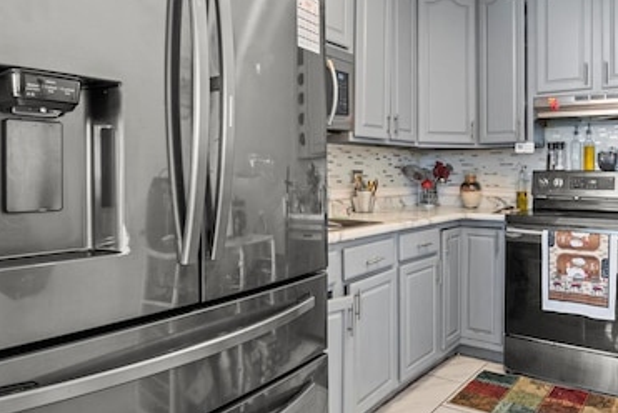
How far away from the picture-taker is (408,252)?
2.64 metres

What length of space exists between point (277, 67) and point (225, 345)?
0.61 meters

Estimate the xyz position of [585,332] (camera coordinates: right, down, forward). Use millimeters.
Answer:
(1461, 668, 2522)

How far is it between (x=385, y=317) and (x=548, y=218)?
105cm

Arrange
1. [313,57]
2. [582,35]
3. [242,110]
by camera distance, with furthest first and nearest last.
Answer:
[582,35], [313,57], [242,110]

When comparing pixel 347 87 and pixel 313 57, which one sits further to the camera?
pixel 347 87

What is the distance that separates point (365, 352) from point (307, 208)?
126 cm

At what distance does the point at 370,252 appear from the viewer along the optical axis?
2.35 m

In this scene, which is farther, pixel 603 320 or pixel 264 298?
pixel 603 320

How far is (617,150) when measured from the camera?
2.94 m

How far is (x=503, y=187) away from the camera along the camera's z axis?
3.51 m

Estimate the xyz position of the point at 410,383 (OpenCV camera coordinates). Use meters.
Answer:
(0.57, 0.97, 2.80)

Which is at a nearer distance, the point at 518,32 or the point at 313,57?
the point at 313,57

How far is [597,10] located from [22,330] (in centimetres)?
319

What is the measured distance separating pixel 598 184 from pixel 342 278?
1.76m

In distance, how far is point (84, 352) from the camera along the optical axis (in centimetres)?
89

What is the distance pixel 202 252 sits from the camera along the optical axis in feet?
3.40

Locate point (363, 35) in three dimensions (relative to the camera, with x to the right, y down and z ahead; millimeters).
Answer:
(317, -965, 2803)

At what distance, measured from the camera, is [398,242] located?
257cm

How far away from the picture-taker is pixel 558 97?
9.57 feet

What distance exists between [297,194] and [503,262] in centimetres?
208

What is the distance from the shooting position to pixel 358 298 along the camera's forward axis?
7.48 ft

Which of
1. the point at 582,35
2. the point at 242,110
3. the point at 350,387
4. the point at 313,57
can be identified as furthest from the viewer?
the point at 582,35
